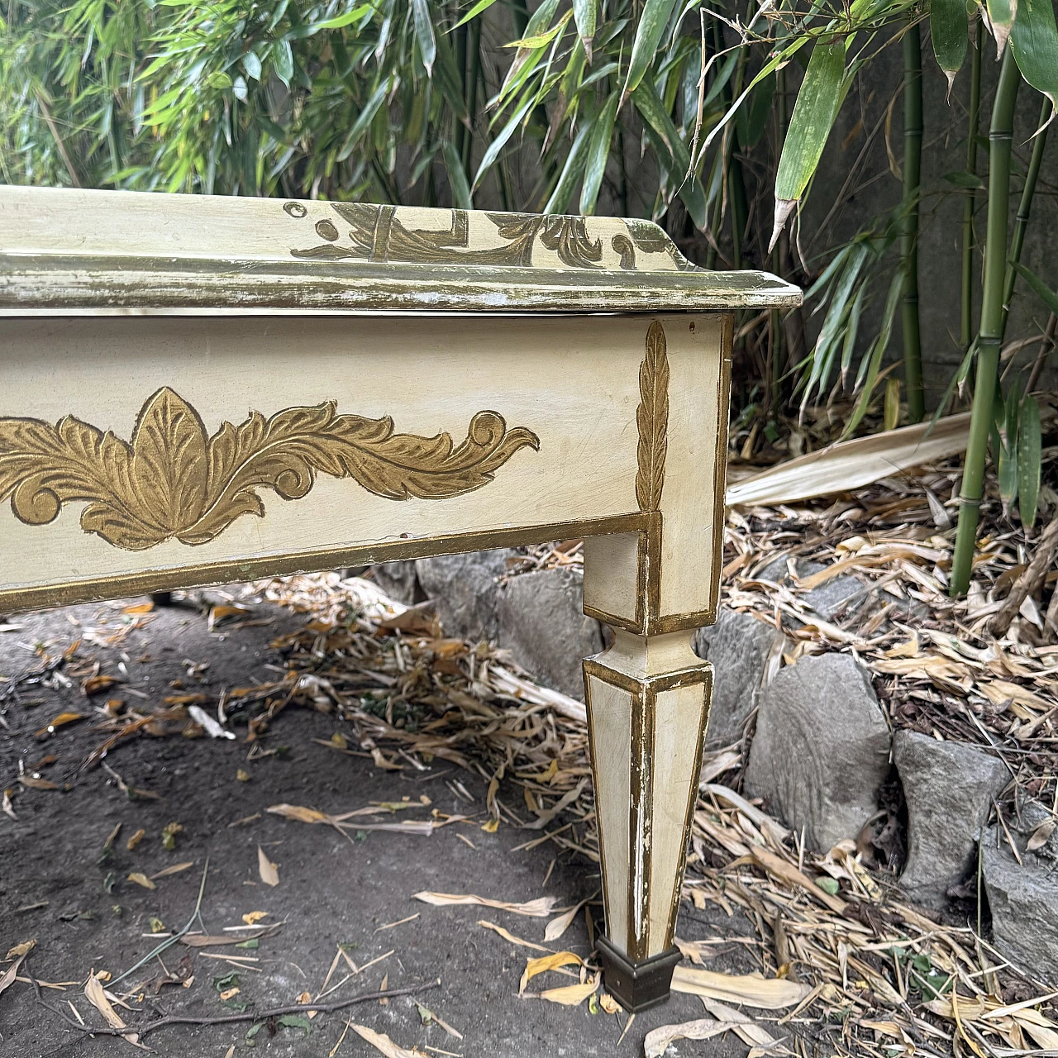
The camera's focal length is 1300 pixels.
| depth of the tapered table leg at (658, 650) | 0.813 m |
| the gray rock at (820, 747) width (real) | 0.104 m |
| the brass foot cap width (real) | 0.035 m |
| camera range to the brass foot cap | 0.847 m |
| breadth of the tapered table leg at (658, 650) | 0.076 m |
